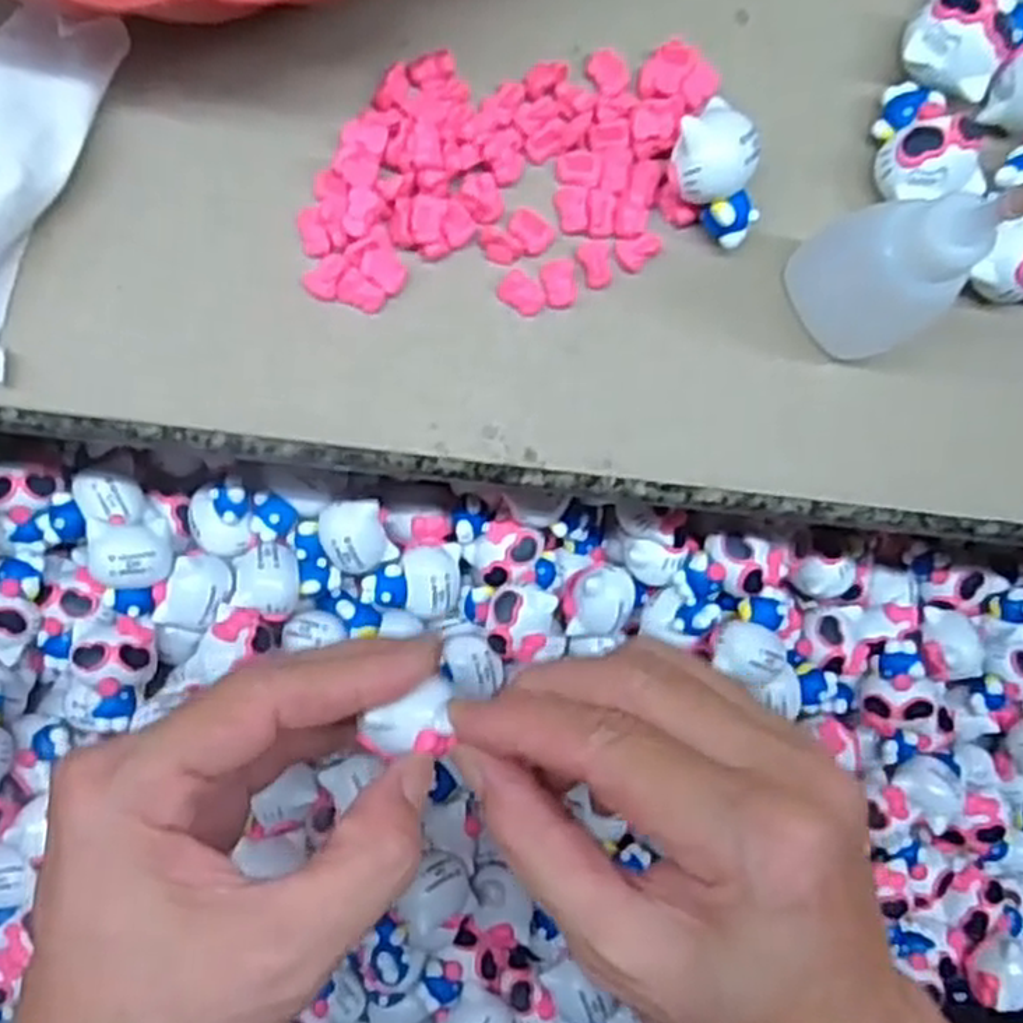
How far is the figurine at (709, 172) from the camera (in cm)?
26.0
